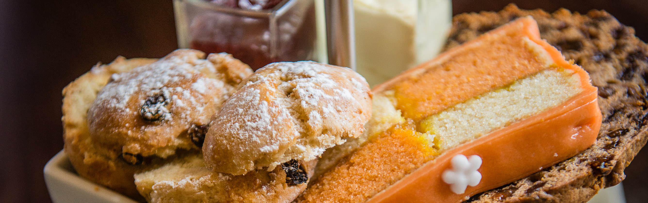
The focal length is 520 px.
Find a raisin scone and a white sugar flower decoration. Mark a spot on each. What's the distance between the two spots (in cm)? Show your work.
Raisin scone: at (144, 113), depth ≈ 14.8 cm
White sugar flower decoration: at (462, 172), depth ≈ 14.9 cm
Difference across the image ≈ 9.2 cm
Depth difference = 14.9 - 14.8 = 0.1 cm
Total distance = sqrt(difference across the image^2 + depth difference^2) = sqrt(9.2^2 + 0.1^2) = 9.2 cm
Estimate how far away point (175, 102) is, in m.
0.151
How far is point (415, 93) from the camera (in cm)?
17.0
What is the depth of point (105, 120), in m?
0.152
